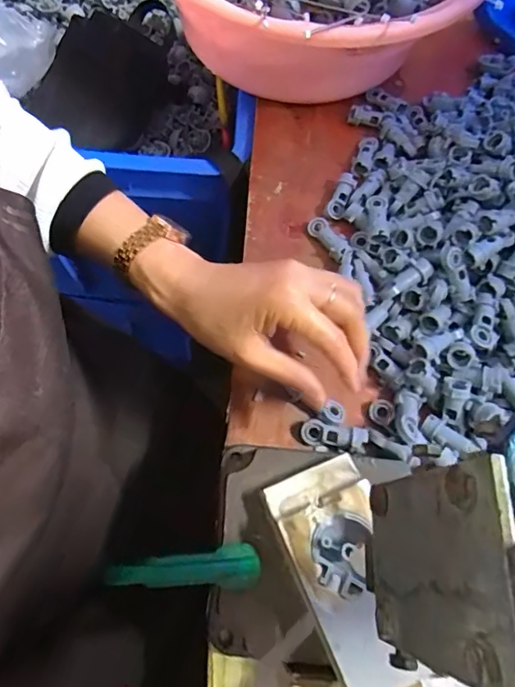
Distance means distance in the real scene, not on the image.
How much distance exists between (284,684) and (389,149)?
416 millimetres

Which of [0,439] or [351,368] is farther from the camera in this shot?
[351,368]

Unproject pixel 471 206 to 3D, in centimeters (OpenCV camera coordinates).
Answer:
(17.3, -11.7, 41.5)

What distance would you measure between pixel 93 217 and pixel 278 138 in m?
0.224

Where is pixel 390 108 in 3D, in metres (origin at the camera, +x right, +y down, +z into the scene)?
(0.128, -0.233, 0.474)

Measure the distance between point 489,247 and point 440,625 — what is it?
30.6 cm

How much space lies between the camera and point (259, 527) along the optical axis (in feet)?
1.036

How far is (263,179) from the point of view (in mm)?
443

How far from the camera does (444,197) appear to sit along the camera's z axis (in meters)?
0.425

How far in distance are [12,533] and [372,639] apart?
19.0cm

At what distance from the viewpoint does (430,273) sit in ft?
1.293

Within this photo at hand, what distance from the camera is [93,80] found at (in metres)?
0.547

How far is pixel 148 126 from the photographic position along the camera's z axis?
0.583 metres

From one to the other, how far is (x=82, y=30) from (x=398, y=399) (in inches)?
22.77

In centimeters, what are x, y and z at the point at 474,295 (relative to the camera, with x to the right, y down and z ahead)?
(16.2, -4.1, 39.5)

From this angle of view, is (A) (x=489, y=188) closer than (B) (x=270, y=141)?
Yes

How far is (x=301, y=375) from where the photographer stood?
1.037 feet

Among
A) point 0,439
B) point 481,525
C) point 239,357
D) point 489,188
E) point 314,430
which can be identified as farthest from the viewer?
point 489,188

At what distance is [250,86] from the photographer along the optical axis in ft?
1.488

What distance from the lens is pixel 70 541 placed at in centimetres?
37.6

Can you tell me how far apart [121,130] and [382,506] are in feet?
1.812

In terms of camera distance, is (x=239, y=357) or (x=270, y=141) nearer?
(x=239, y=357)

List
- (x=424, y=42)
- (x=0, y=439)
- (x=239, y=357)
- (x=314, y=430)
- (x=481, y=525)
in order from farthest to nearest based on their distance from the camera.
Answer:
(x=424, y=42) → (x=314, y=430) → (x=239, y=357) → (x=0, y=439) → (x=481, y=525)
